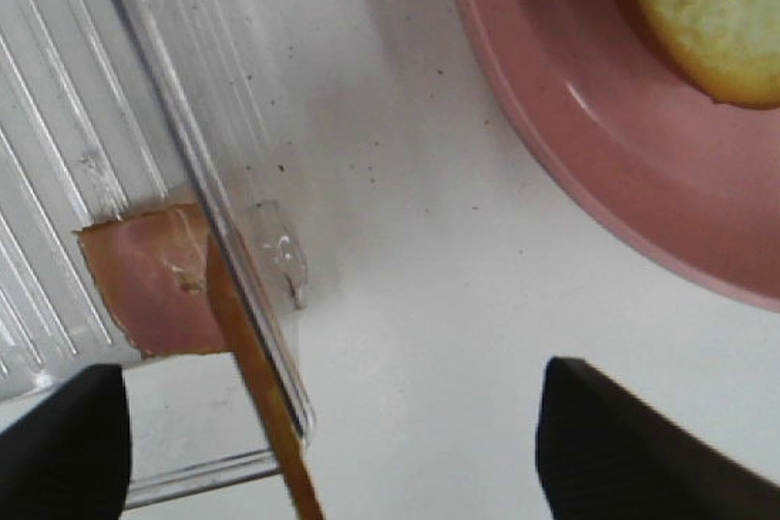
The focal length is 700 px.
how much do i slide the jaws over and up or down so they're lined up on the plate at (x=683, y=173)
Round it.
8cm to the right, 3cm up
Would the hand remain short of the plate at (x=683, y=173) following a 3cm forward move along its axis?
yes
